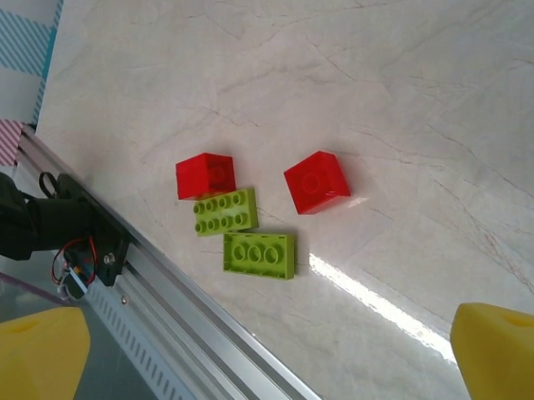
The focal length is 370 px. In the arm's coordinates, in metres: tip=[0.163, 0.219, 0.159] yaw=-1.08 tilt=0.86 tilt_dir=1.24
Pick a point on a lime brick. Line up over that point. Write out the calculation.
Lime brick: pixel (225, 211)
Where the gripper would land: (434, 270)
Offset right in the picture: about -0.158 m
Offset up in the picture: about 0.040 m
Picture right, in the arm's axes = (cos(yaw), sin(yaw)) = (cos(-1.08), sin(-1.08)) = (0.471, -0.882)
Picture up, in the arm's axes = (-sin(yaw), cos(yaw)) = (0.882, 0.471)
Move = offset right * picture right + offset up * picture up = -0.158 * (0.471, -0.882) + 0.040 * (0.882, 0.471) = (-0.039, 0.158) m
New position = tip + move = (0.163, 0.219) + (-0.039, 0.158) = (0.124, 0.377) m
Distance to move = sqrt((-0.039)^2 + 0.158^2) = 0.163 m
Already lined up (within 0.02 m)? 0.163 >= 0.02, so no
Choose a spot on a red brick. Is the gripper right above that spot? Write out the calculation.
Red brick: pixel (204, 176)
Where the gripper would land: (434, 270)
Offset right in the picture: about -0.159 m
Offset up in the picture: about 0.067 m
Picture right, in the arm's axes = (cos(yaw), sin(yaw)) = (cos(-1.08), sin(-1.08)) = (0.471, -0.882)
Picture up, in the arm's axes = (-sin(yaw), cos(yaw)) = (0.882, 0.471)
Move = offset right * picture right + offset up * picture up = -0.159 * (0.471, -0.882) + 0.067 * (0.882, 0.471) = (-0.016, 0.172) m
New position = tip + move = (0.163, 0.219) + (-0.016, 0.172) = (0.147, 0.391) m
Distance to move = sqrt((-0.016)^2 + 0.172^2) = 0.173 m
Lined up (within 0.02 m)? 0.173 >= 0.02, so no
